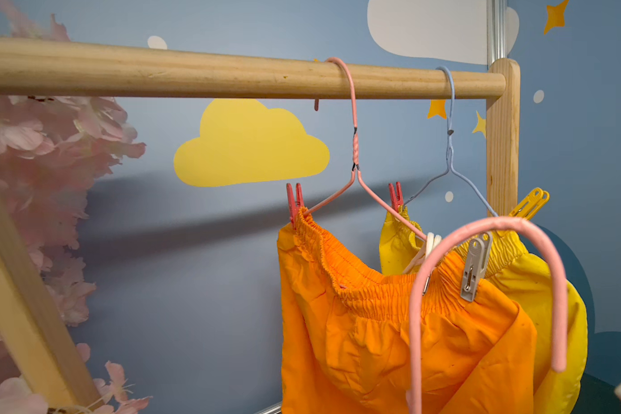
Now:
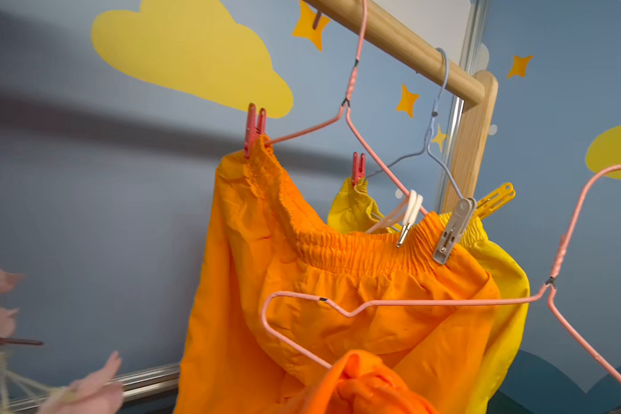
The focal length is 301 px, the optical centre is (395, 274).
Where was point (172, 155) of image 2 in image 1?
[247, 235]
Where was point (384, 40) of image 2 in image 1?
[378, 92]
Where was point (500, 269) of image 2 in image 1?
[545, 283]
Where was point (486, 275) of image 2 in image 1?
[516, 308]
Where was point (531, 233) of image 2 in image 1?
[609, 200]
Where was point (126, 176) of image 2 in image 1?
[220, 262]
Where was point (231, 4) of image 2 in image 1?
hidden
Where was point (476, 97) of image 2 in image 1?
[497, 91]
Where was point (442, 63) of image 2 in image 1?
[446, 80]
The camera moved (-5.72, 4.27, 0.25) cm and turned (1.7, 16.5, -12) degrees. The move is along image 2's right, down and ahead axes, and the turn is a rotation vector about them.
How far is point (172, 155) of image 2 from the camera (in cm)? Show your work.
Same point in image 1: (247, 235)
Lens distortion: small, but non-square pixels can throw off triangulation
Depth by eye ≈ 42.5 cm
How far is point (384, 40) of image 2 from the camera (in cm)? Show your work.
Same point in image 1: (378, 92)
Lens distortion: small, but non-square pixels can throw off triangulation
Depth by eye ≈ 29.3 cm
